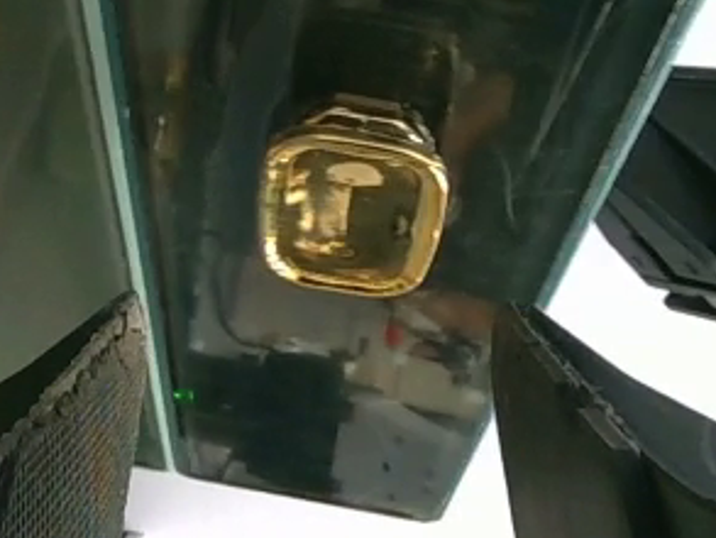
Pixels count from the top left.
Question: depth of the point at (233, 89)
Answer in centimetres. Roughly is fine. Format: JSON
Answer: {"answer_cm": 14}

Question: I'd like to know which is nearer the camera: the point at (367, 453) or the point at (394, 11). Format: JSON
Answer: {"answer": "point at (394, 11)"}

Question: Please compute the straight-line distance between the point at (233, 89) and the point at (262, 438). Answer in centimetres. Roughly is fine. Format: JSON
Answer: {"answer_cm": 13}

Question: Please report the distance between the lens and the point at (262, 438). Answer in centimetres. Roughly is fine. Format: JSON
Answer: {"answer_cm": 25}

